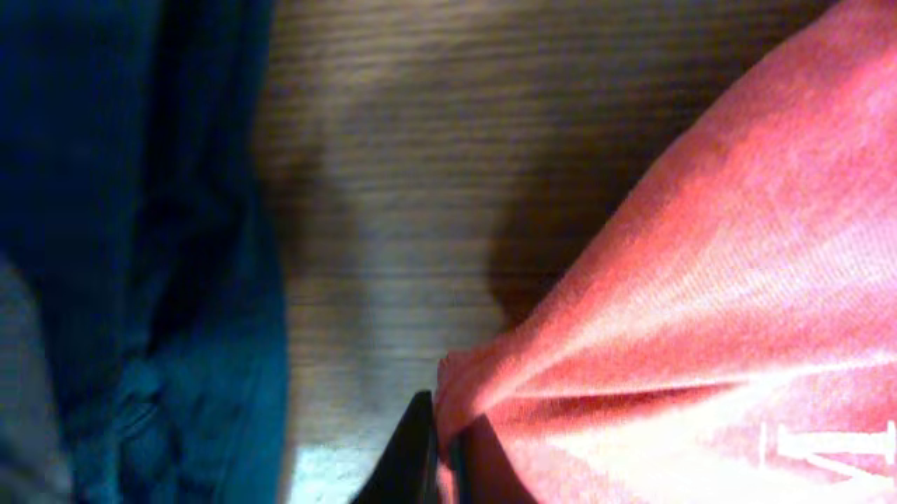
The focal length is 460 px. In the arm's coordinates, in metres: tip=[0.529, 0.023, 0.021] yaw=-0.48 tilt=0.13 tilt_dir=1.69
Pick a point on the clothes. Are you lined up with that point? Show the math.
Clothes: at (701, 280)
Where the gripper would land: (454, 347)
Offset right in the picture ≈ 0.051 m
Offset up in the picture ≈ 0.028 m
Picture right, in the arm's axes = (cos(yaw), sin(yaw)) = (cos(-0.48), sin(-0.48)) = (0.887, -0.462)
Picture up, in the arm's axes = (-sin(yaw), cos(yaw)) = (0.462, 0.887)
Move = offset right × picture right + offset up × picture up = 0.051 × (0.887, -0.462) + 0.028 × (0.462, 0.887) = (0.058, 0.001) m
Target = tip + move = (0.529, 0.023) + (0.058, 0.001) = (0.587, 0.024) m
Length of the move = √(0.058² + 0.001²) = 0.058 m
Lined up (within 0.02 m)? 0.058 ≥ 0.02, so no
